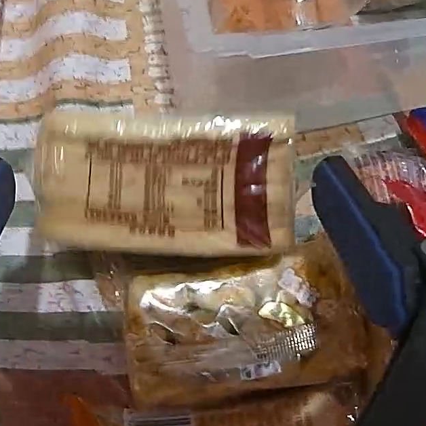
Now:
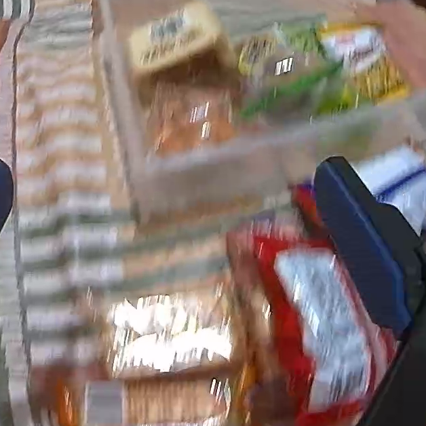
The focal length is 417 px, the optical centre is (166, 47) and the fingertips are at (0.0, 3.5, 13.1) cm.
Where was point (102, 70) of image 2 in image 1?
out of view
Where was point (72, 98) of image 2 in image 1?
out of view
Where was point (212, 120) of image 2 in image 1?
out of view
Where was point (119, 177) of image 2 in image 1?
[150, 77]
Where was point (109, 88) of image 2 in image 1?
out of view
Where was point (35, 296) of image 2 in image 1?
[21, 253]
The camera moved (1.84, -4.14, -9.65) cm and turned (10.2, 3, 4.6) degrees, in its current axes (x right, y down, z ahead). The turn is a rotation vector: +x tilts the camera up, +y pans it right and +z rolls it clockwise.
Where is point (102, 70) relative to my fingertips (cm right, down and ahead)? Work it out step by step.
Same point in image 1: out of view, so can't triangulate
Estimated depth ≈ 35.3 cm
Right of the camera = (x − centre x) × depth ÷ focal length = (102 − 166) × 35.3 ÷ 417 = -5.4 cm
Down from the camera = (y − centre y) × depth ÷ focal length = (70 − 47) × 35.3 ÷ 417 = 1.9 cm
Offset = (right, down, depth) − fingertips = (-5.4, 1.9, 35.3) − (0.0, 3.5, 13.1) = (-5.4, -1.6, 22.2) cm
Would the fingertips close on that exact spot? no
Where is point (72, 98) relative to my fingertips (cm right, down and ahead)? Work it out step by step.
Same point in image 1: out of view, so can't triangulate
Estimated depth ≈ 31.9 cm
Right of the camera = (x − centre x) × depth ÷ focal length = (72 − 166) × 31.9 ÷ 417 = -7.2 cm
Down from the camera = (y − centre y) × depth ÷ focal length = (98 − 47) × 31.9 ÷ 417 = 3.9 cm
Offset = (right, down, depth) − fingertips = (-7.2, 3.9, 31.9) − (0.0, 3.5, 13.1) = (-7.2, 0.4, 18.8) cm
Would the fingertips close on that exact spot? no
